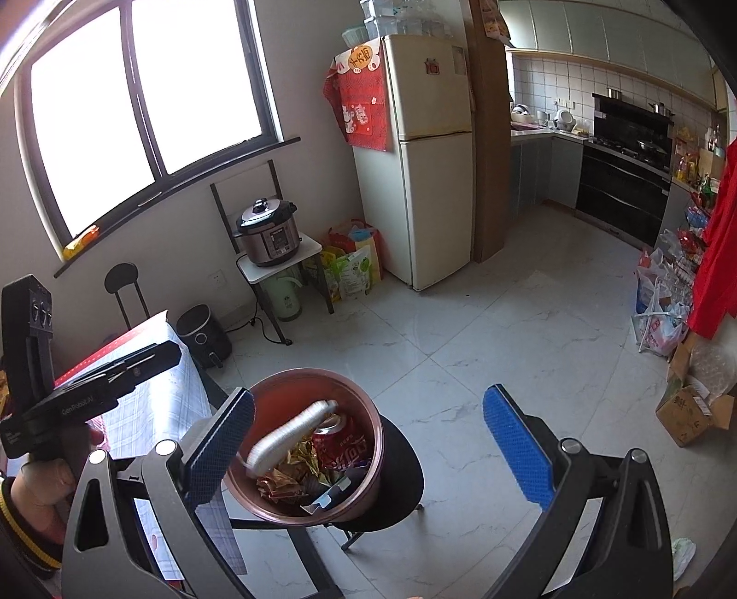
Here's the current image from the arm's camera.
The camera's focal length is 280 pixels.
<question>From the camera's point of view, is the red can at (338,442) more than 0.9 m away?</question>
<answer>No.</answer>
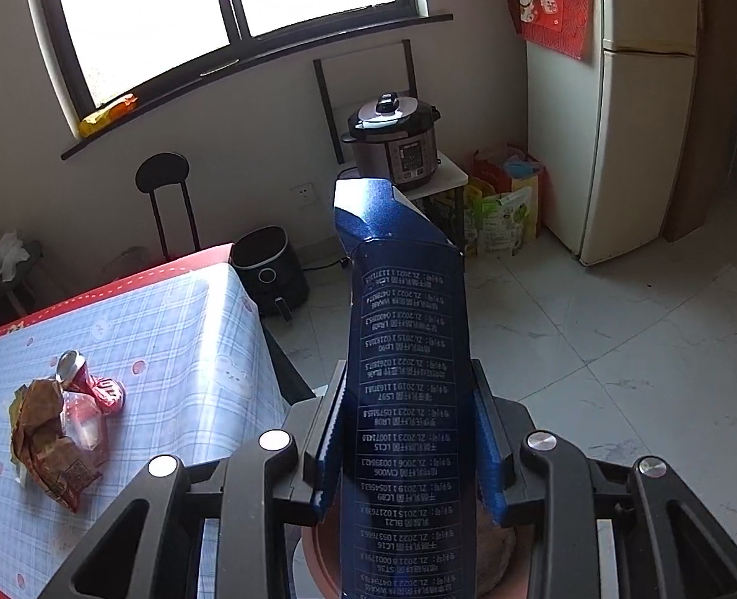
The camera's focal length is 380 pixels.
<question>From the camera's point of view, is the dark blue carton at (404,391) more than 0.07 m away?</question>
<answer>Yes.</answer>
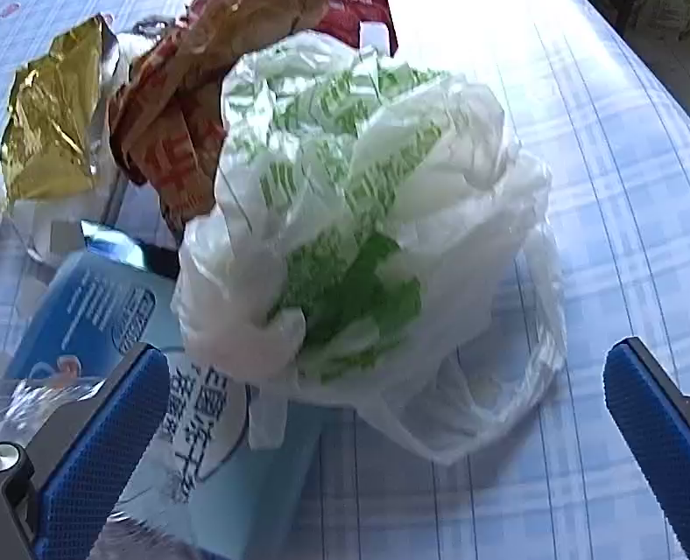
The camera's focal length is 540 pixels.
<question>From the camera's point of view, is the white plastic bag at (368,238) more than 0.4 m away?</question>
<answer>No.</answer>
